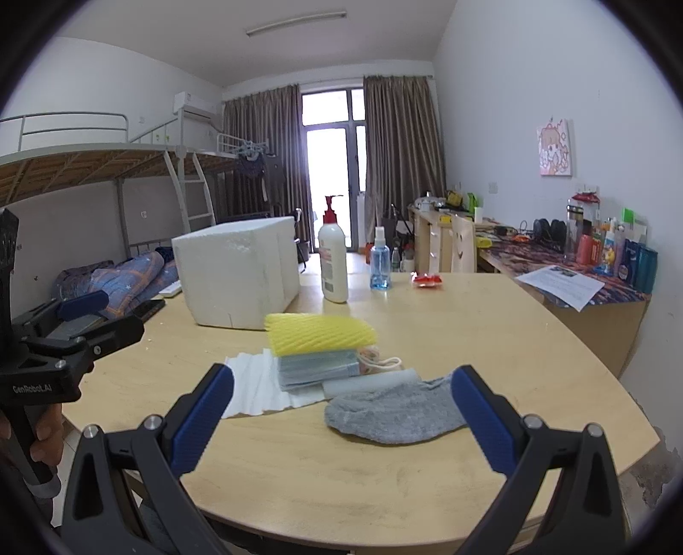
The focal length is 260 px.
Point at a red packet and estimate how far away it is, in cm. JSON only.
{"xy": [427, 280], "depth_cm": 52.8}
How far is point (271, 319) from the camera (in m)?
0.28
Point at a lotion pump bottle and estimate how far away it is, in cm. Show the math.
Pixel: (333, 261)
Edge pixels: (328, 196), (335, 302)
Apparent span = sqrt((335 - 328)**2 + (302 - 196)**2) = 106 px
Real span ~ 19.6 cm
Distance from the camera = focal length * real span / apparent span = 260 * 19.6 / 106 = 48.1 cm
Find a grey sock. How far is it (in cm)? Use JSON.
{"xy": [393, 412], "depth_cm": 23.1}
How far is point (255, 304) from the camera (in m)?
0.39
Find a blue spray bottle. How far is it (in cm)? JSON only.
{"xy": [380, 261], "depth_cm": 53.3}
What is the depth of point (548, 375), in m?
0.24
